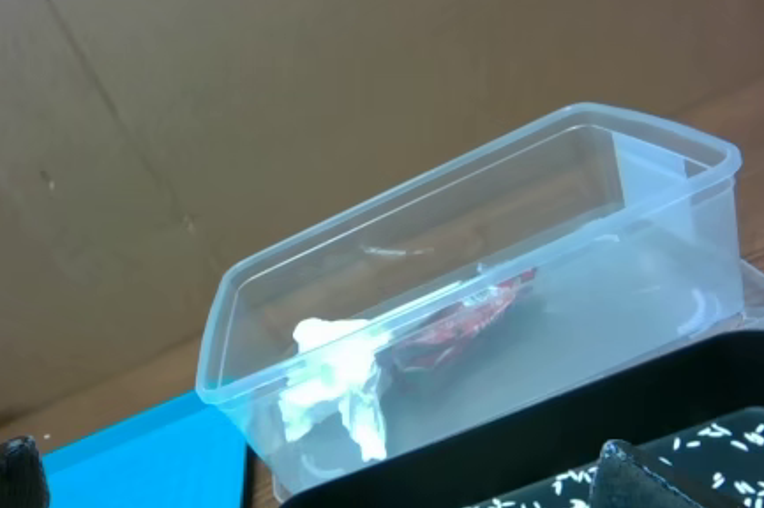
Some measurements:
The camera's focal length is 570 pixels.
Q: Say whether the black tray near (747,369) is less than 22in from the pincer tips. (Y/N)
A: Y
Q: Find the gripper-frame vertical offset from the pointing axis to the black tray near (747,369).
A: down by 3.3in
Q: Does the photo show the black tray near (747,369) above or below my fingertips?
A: above
